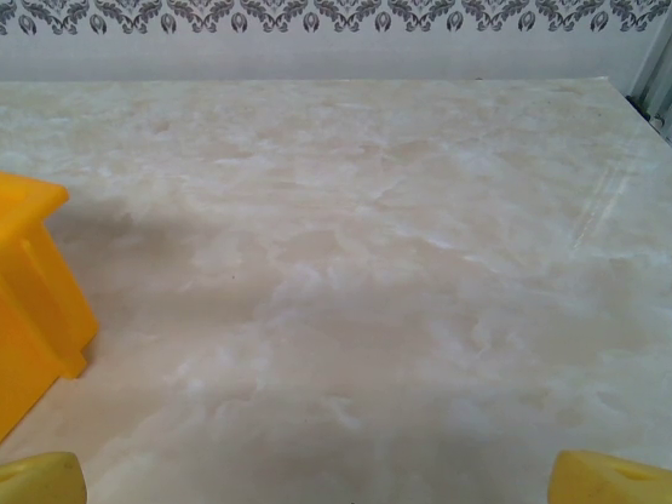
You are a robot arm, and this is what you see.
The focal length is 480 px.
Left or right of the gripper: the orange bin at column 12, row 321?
left
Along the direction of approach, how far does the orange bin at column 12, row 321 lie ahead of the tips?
about 3.0 inches
